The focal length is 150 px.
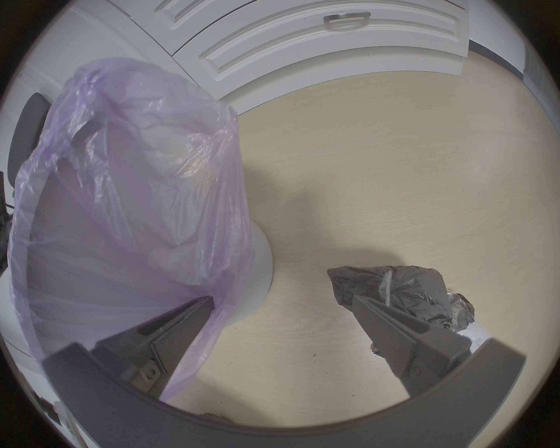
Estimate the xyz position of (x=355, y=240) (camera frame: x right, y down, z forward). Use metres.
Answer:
(0.100, 0.021, 0.187)

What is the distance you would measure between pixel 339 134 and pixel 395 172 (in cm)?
12.3

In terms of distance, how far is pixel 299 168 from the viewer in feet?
0.840

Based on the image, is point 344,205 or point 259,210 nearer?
point 344,205

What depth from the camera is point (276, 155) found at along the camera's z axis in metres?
0.288

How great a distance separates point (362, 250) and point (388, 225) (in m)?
0.049

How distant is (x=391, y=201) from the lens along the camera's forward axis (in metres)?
0.179

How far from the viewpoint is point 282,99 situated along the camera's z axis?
351mm

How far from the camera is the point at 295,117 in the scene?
30.4 cm

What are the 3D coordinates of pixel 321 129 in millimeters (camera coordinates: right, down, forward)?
(83, -187, 263)

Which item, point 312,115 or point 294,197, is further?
point 312,115

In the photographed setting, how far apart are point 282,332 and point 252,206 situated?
0.212 meters

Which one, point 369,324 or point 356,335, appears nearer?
point 369,324

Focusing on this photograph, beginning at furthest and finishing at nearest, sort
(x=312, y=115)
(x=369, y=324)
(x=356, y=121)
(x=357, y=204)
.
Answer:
(x=312, y=115) → (x=356, y=121) → (x=357, y=204) → (x=369, y=324)

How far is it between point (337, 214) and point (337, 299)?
0.120 meters

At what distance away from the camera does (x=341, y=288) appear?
0.392 feet

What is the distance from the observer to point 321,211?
217mm

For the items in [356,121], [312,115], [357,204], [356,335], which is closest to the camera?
[356,335]

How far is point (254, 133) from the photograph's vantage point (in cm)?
34.5

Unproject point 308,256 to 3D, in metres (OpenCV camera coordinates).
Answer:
(0.040, 0.044, 0.206)

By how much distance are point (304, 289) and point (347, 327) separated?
0.247ft

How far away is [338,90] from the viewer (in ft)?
0.925

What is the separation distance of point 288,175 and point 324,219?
0.106 meters
